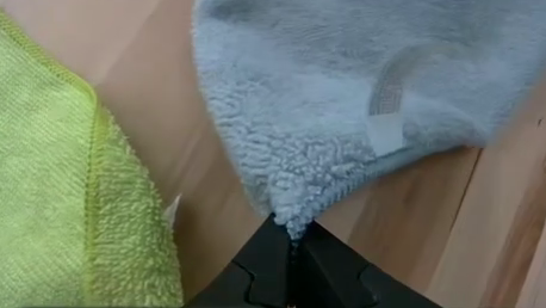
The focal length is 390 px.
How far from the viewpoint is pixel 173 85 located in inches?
7.06

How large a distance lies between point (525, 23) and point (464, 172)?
0.081 m

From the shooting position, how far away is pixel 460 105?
7.23 inches

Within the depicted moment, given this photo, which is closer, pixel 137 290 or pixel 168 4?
pixel 137 290

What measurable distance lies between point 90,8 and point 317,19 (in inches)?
4.22

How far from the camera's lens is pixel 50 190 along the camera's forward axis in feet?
0.490

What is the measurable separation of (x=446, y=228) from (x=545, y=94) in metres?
0.098

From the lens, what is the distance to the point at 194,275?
16.2 cm

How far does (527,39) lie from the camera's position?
0.196 meters

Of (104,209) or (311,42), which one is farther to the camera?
(311,42)

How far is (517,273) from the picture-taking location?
188 mm

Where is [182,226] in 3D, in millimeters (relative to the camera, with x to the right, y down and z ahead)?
(-39, 31, 166)

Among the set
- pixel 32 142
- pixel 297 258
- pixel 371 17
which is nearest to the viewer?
pixel 297 258

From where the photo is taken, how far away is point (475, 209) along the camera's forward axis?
0.192 m

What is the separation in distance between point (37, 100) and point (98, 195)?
74 mm

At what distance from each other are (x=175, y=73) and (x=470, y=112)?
5.49 inches

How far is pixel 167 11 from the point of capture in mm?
187

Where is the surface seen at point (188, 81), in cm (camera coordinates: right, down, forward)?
(-4.0, -3.4, 18.1)

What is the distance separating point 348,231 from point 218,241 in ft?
0.196

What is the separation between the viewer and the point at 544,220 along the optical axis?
7.76 inches

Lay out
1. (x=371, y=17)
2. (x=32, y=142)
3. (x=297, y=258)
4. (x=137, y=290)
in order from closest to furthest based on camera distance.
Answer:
(x=297, y=258), (x=137, y=290), (x=32, y=142), (x=371, y=17)

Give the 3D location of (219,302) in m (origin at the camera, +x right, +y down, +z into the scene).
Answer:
(-0.008, 0.023, 0.058)

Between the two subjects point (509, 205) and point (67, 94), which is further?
point (509, 205)
